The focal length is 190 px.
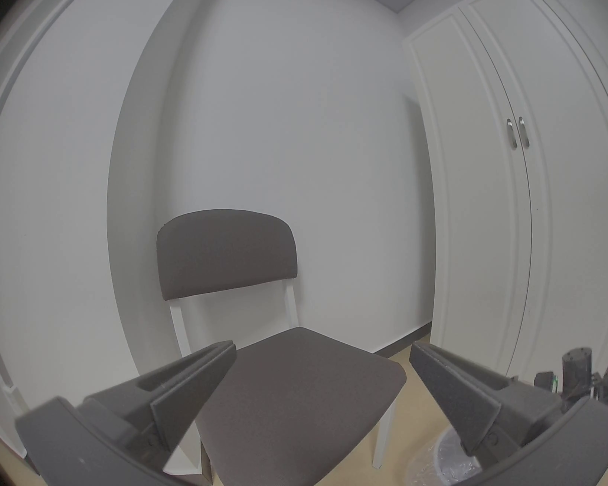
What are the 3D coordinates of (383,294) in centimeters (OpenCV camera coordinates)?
(40.0, 25.6, 89.7)

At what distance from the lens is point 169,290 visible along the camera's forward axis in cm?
37.2

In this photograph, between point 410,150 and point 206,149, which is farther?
point 410,150

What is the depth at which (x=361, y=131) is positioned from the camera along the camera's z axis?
2.704 feet

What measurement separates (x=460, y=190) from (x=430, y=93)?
487mm

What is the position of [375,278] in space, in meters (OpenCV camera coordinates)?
(0.338, 0.169, 0.869)

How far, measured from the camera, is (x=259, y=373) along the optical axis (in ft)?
1.18

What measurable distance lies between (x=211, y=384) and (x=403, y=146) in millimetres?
1227

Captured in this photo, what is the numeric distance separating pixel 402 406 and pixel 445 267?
62.7 centimetres

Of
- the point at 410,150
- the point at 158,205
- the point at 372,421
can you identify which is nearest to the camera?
the point at 372,421

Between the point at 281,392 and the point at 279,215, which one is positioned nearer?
the point at 281,392

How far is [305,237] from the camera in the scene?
0.73 meters

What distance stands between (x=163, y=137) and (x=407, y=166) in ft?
3.74

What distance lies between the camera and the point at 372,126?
84.9 cm

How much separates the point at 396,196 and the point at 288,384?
945 mm

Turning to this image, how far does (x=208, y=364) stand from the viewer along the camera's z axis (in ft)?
0.23

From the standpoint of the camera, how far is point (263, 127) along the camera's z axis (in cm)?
64.9

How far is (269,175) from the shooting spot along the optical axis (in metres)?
0.67

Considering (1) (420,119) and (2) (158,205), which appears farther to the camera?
(1) (420,119)

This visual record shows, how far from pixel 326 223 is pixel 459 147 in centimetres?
63.8

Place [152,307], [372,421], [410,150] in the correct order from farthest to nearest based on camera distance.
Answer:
[410,150], [152,307], [372,421]

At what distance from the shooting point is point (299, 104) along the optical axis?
0.70 m

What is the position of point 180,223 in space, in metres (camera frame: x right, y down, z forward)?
(-0.284, -0.046, 0.404)
